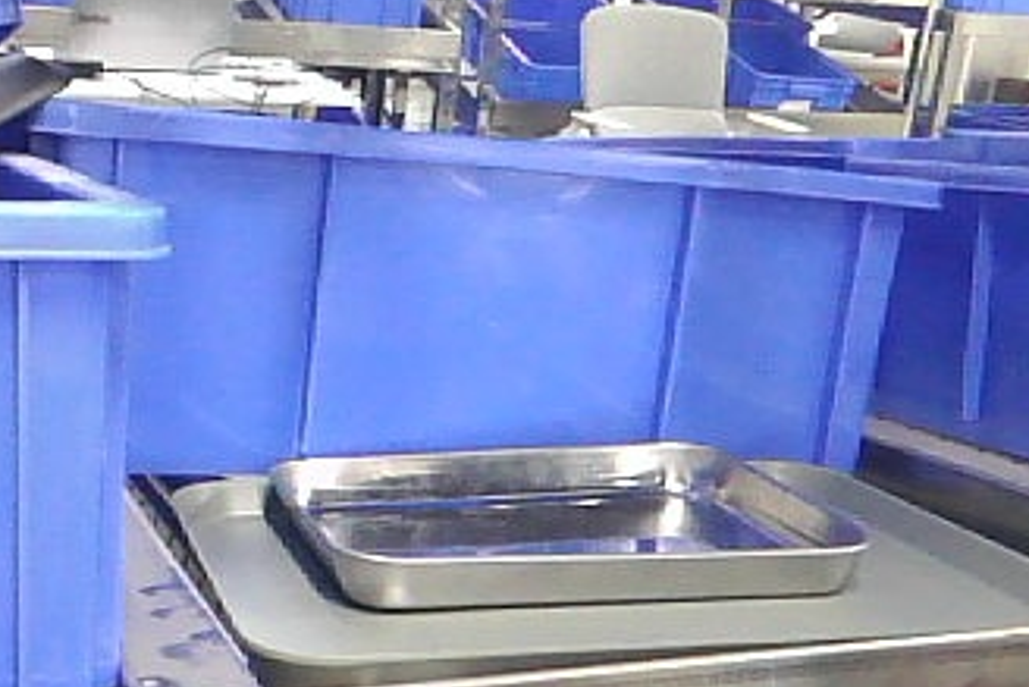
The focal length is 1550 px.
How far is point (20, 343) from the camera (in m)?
0.44
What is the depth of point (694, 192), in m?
0.81
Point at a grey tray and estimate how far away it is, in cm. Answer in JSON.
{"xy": [930, 575], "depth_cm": 68.8}
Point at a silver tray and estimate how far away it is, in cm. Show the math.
Position in the image: (644, 522)
Endpoints: (301, 534), (846, 515)
Size in pixels = sqrt((846 - 301)**2 + (534 - 515)**2) = 545 px
Physical size ~ 24.1 cm
Distance from the camera = focal length * physical size / size in pixels = 1550 * 24.1 / 545 = 68.5 cm
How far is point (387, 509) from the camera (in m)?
0.74
